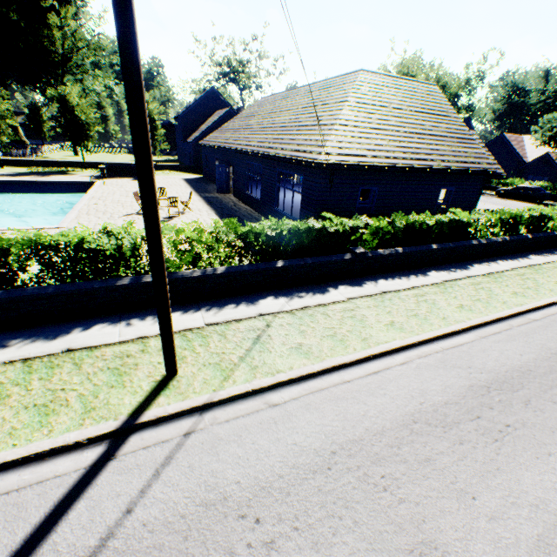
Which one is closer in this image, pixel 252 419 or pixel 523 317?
pixel 252 419

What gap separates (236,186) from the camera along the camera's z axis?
20953 millimetres

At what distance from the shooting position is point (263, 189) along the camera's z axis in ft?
53.0

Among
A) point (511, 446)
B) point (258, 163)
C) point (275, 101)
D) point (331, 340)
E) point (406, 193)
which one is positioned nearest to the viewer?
point (511, 446)

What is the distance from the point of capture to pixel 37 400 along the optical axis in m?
4.38

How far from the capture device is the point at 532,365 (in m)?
6.07

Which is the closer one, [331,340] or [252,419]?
[252,419]

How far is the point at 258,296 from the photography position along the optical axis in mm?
7816

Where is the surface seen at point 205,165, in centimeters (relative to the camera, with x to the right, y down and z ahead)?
(-793, -1230, 3039)

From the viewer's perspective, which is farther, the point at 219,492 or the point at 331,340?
the point at 331,340

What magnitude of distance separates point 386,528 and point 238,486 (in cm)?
184

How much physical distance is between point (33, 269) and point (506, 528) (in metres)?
12.0

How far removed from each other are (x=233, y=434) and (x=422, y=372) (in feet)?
12.9

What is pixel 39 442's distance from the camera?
3.80 metres

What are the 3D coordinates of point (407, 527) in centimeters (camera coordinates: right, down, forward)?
(153, 295, 329)

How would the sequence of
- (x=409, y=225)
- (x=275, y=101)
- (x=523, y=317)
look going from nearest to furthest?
(x=523, y=317) → (x=409, y=225) → (x=275, y=101)

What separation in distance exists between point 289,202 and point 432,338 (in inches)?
656

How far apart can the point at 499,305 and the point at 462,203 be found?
29.0 feet

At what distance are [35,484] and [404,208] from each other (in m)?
14.7

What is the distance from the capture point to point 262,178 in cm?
1606

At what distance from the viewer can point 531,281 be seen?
10070mm

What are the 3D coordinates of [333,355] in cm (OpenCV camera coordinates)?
(115, 160, 579)

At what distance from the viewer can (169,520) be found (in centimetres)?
322
